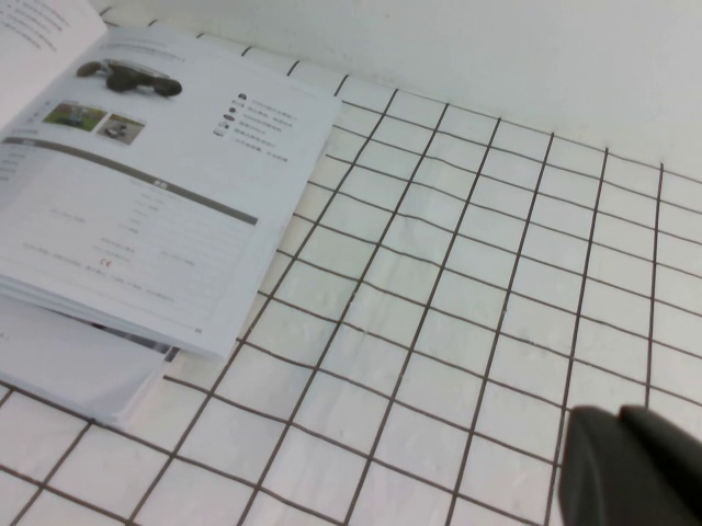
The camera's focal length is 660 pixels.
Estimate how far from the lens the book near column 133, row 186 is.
44 cm.
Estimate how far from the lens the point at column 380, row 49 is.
60 cm.
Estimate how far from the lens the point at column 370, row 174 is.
53 cm.
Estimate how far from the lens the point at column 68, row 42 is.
56 cm.
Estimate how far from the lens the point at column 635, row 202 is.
55 cm.
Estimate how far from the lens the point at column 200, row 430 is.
36 cm.
